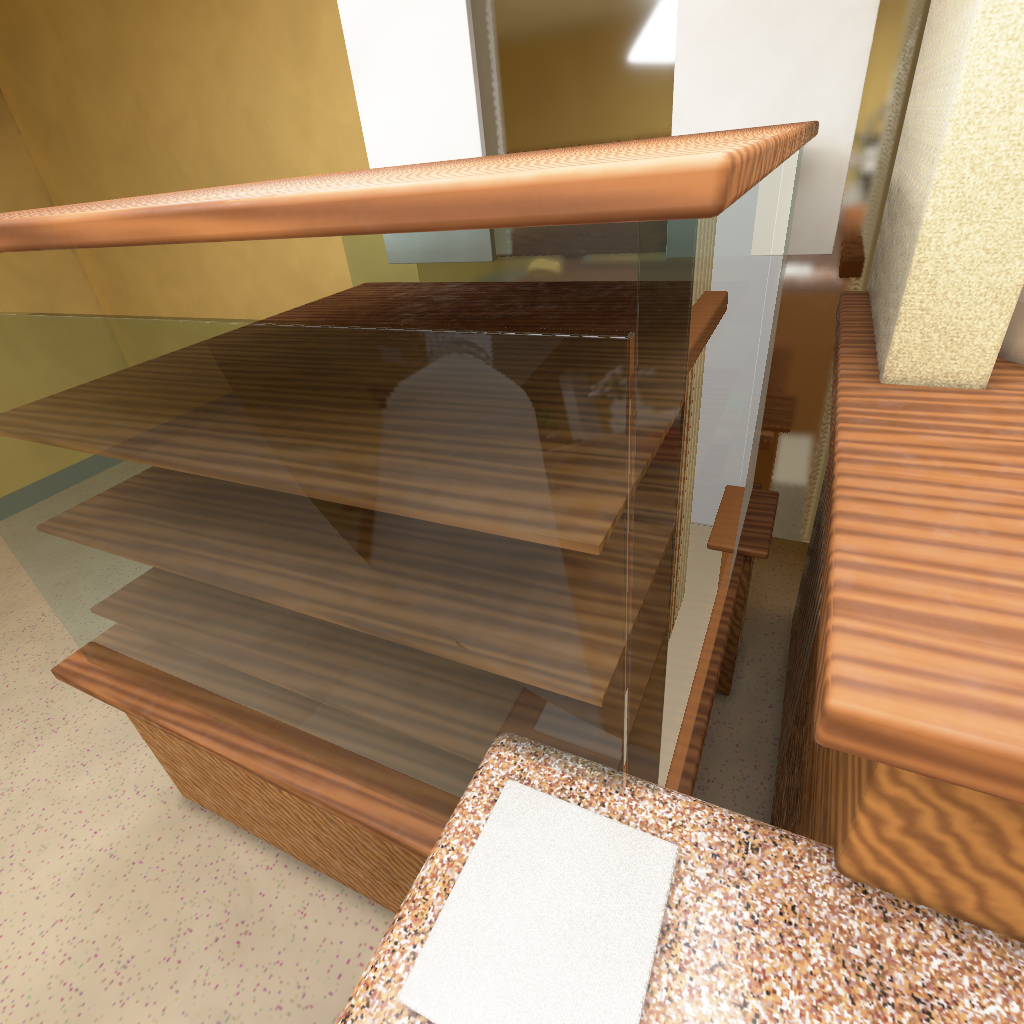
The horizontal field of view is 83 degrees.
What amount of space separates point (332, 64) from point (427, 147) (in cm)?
135.2

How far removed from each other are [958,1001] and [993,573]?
501mm

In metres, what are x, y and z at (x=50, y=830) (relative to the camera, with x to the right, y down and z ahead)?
(-1.747, 1.206, 2.170)

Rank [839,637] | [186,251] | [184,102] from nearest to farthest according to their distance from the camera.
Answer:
[839,637] → [184,102] → [186,251]

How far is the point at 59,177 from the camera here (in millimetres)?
4461

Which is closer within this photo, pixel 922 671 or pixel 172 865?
pixel 922 671

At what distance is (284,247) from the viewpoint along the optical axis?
12.704 ft

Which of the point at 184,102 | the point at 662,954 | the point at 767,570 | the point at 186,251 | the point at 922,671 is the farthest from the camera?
the point at 186,251

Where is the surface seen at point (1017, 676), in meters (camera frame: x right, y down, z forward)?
(0.500, 0.163, 0.567)

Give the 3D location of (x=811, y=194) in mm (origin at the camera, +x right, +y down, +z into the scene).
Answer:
(982, -1041, 1879)

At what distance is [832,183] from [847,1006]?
6.917ft

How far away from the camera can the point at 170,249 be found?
4345mm

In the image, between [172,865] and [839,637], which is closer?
[839,637]

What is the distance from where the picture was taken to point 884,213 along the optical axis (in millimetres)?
1764

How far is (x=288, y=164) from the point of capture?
353.1cm

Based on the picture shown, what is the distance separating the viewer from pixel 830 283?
2.068 meters

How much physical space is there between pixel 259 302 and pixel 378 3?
2.521m

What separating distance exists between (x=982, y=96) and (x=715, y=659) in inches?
50.86

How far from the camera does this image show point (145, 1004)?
66.09 inches

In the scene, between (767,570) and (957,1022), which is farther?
(767,570)

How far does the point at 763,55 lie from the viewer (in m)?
1.754

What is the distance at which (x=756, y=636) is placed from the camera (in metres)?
2.652

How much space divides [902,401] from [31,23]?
5675 millimetres
